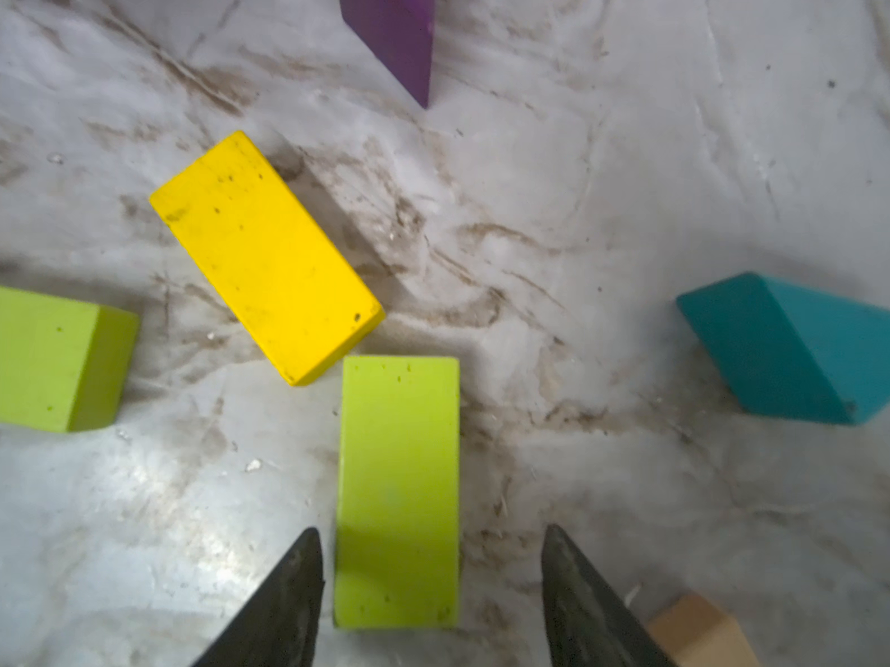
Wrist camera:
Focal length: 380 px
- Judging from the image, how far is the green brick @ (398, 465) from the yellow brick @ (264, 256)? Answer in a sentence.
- Measured in 3D, the distance from the green brick @ (398, 465) to the yellow brick @ (264, 256) is 6.0 centimetres.
